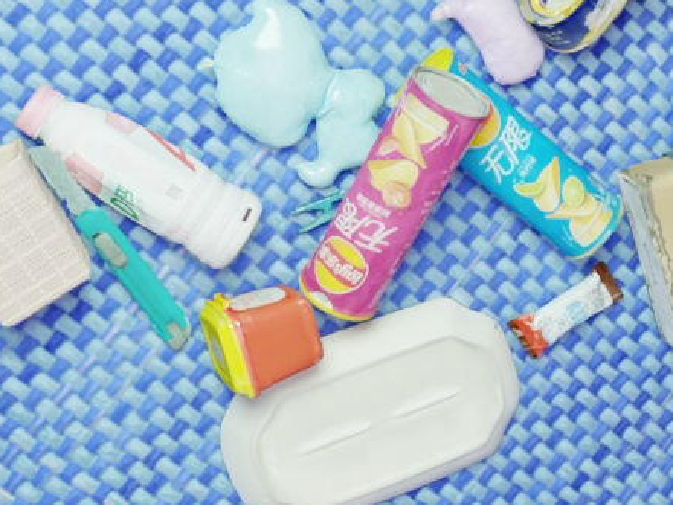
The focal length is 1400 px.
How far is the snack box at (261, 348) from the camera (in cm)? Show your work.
Edges: (208, 352), (317, 322)
Physical size across the view ≈ 9.2 cm
Size in the image = sqrt((317 - 208)^2 + (352 - 322)^2) = 113 px
Depth = focal length * physical size / size in the image = 1400 * 9.2 / 113 = 114.0 cm
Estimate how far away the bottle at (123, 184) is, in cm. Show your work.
Edges: (24, 105), (248, 239)
Physical size across the view ≈ 20.6 cm
Size in the image = sqrt((248 - 24)^2 + (239 - 105)^2) = 261 px
Depth = focal length * physical size / size in the image = 1400 * 20.6 / 261 = 110.5 cm
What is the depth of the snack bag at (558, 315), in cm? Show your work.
Edges: (519, 342), (614, 278)
Physical size across the view ≈ 10.2 cm
Size in the image = sqrt((614 - 519)^2 + (342 - 278)^2) = 115 px
Depth = focal length * physical size / size in the image = 1400 * 10.2 / 115 = 124.2 cm
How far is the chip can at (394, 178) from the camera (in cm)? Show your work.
Edges: (460, 78), (324, 312)
Physical size across the view ≈ 21.8 cm
Size in the image = sqrt((460 - 324)^2 + (312 - 78)^2) = 271 px
Depth = focal length * physical size / size in the image = 1400 * 21.8 / 271 = 112.6 cm
